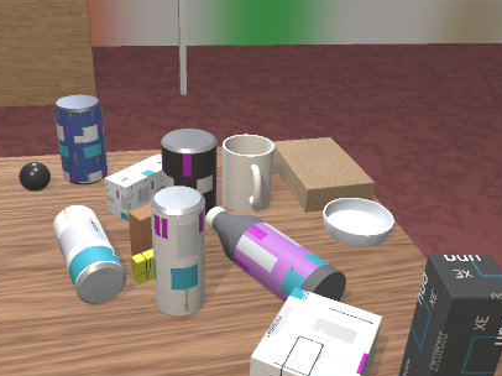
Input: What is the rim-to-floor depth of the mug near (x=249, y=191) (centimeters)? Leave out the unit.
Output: 8.6
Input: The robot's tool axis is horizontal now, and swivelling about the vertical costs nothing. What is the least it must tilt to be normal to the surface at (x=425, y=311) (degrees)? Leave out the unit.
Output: 0
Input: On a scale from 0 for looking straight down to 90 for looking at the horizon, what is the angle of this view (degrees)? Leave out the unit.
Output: 61
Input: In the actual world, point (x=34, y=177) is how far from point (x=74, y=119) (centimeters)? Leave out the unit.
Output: 10.1
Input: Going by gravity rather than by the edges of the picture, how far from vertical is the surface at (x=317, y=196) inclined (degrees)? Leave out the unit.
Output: 0
